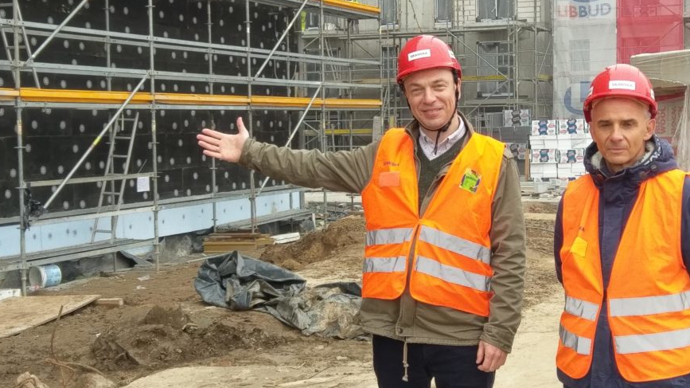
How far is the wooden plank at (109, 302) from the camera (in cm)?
710.0
